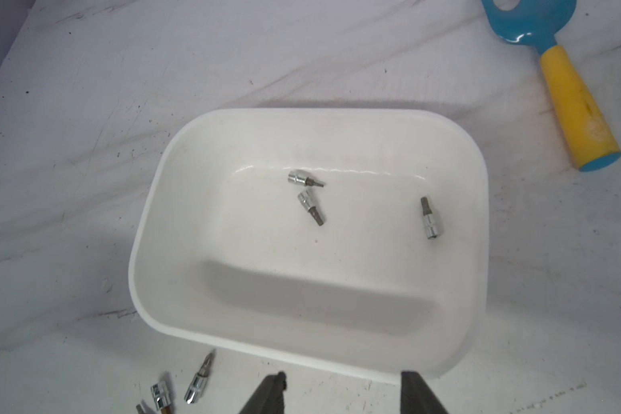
Q1. What's the real length of the yellow handle, longest dimension? Use a full sentence.
A1. The physical length of the yellow handle comes to roughly 10.3 cm.

